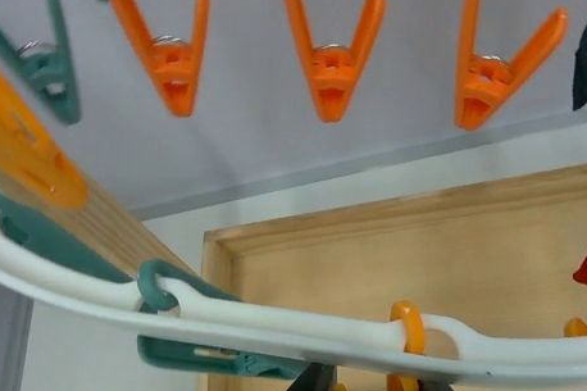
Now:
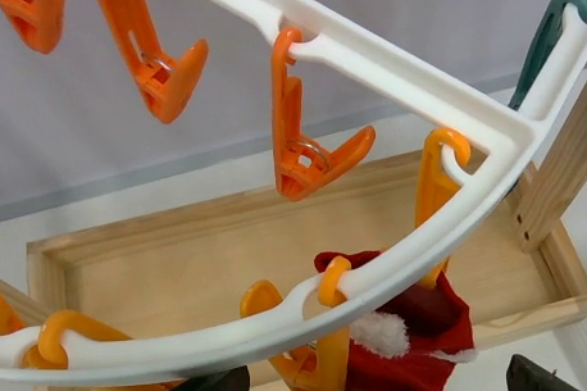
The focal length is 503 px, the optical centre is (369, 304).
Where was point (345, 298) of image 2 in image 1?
moved
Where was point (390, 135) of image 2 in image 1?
[553, 147]
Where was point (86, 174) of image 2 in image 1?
[258, 173]
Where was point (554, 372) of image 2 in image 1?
out of view
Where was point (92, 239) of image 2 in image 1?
[259, 232]
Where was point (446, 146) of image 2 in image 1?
moved
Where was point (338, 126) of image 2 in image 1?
[499, 136]
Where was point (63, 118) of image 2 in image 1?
[246, 122]
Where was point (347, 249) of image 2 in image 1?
[497, 262]
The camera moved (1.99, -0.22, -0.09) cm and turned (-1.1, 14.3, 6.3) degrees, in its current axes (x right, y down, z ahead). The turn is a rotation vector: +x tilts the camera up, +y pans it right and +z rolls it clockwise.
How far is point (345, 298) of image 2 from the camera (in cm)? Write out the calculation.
Match in image 1: it moved, so can't triangulate
Depth ≈ 11.4 cm
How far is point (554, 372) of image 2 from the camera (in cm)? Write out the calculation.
Match in image 1: out of view, so can't triangulate
Depth ≈ 54.0 cm
